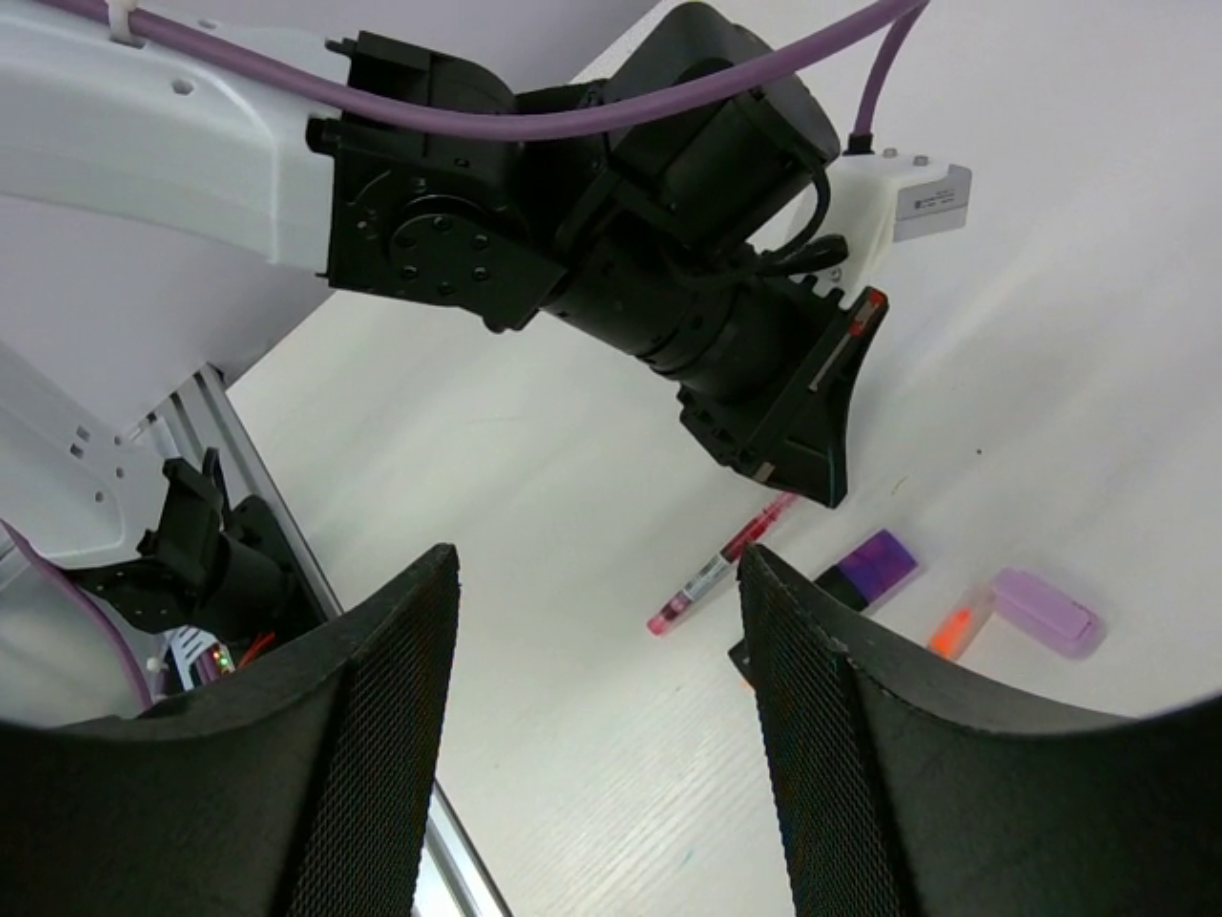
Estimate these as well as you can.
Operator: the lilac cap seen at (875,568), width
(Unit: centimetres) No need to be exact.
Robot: Approximately 3 centimetres
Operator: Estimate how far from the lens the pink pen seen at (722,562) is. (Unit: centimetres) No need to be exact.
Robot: Approximately 42 centimetres
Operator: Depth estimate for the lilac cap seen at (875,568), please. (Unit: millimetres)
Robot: Approximately 377 millimetres
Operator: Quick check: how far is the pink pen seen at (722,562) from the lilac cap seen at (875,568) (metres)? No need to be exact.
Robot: Approximately 0.08 metres
